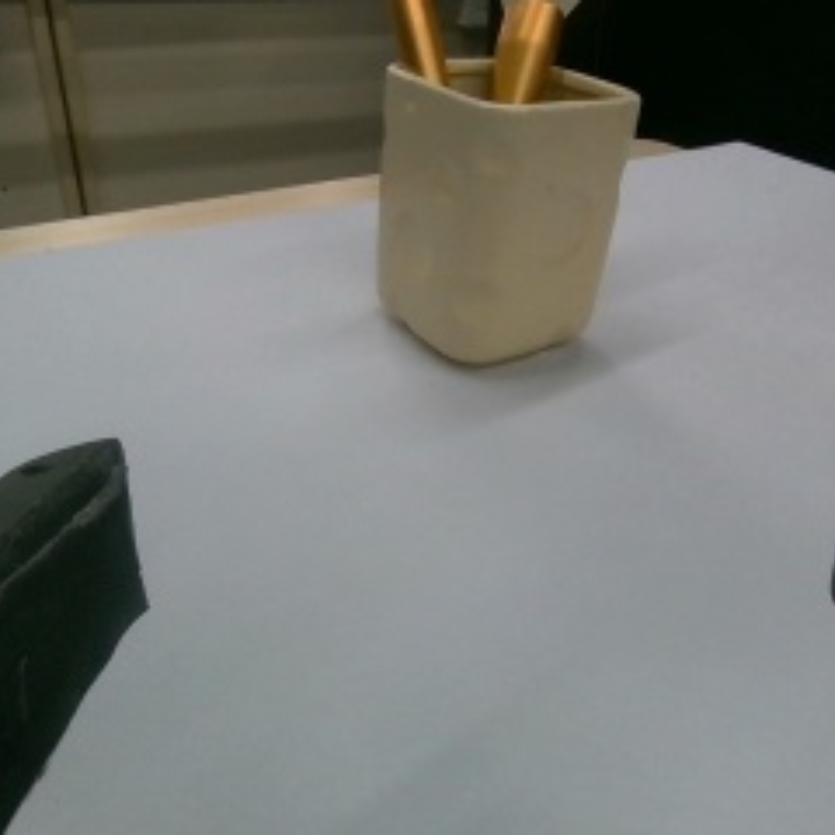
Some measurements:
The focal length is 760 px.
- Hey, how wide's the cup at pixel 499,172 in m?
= 0.10
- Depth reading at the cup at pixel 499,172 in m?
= 0.27
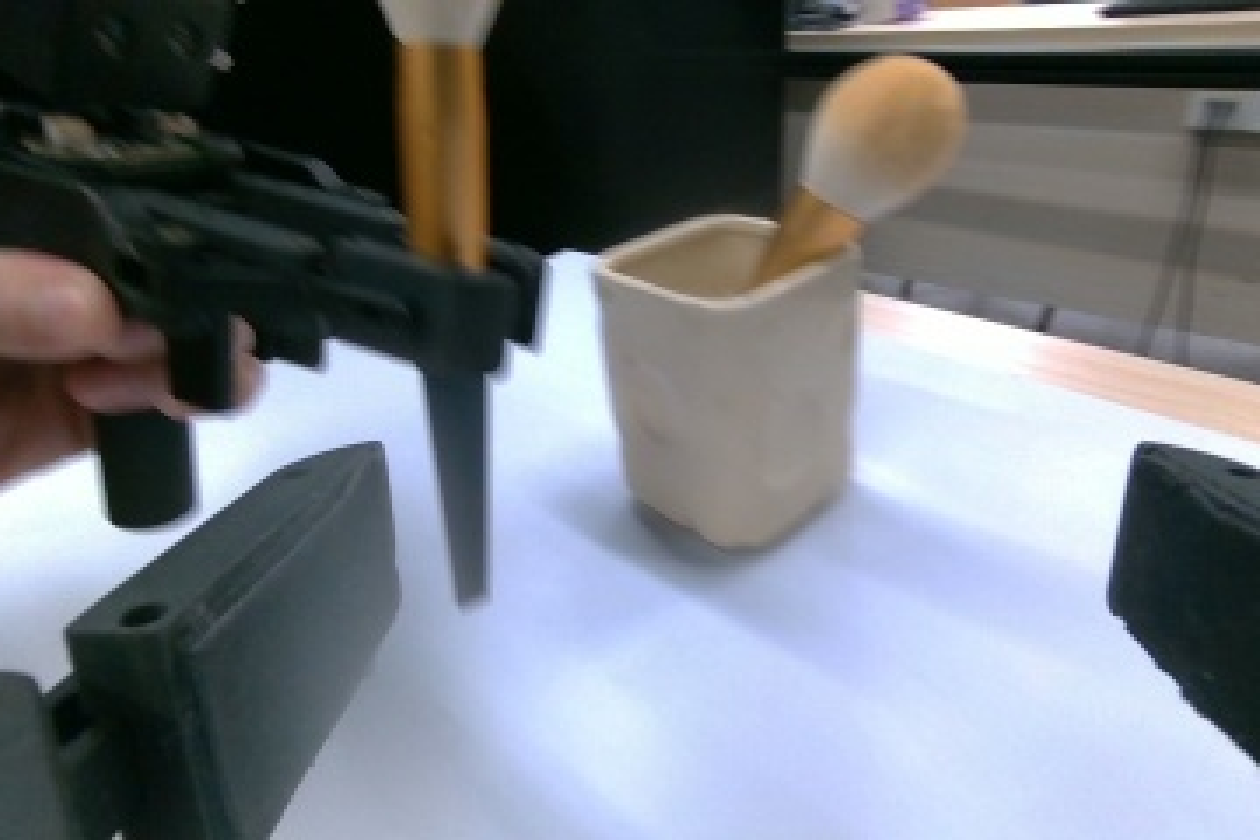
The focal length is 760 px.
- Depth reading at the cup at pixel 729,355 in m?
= 0.25
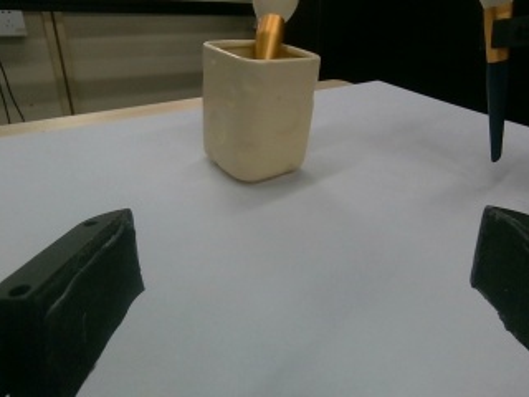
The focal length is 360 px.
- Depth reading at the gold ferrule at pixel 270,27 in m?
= 0.32
